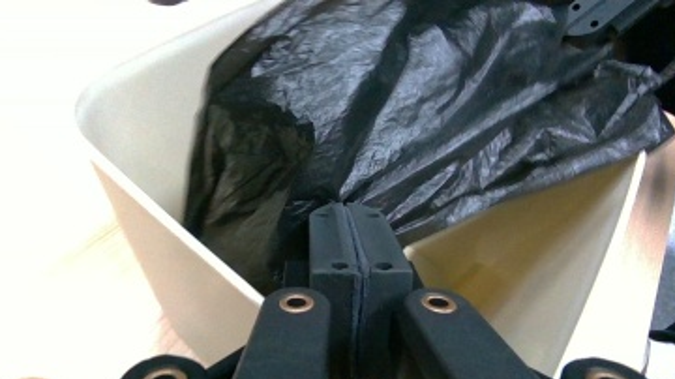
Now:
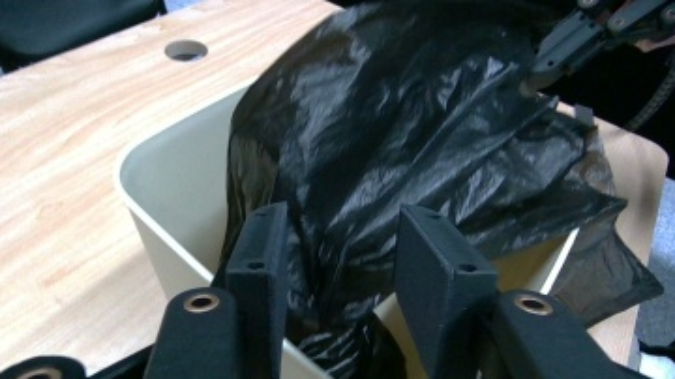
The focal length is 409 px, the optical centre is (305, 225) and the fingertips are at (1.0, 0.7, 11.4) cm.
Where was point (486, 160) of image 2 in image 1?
[521, 114]
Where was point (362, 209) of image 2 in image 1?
[372, 175]
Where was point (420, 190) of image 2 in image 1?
[440, 150]
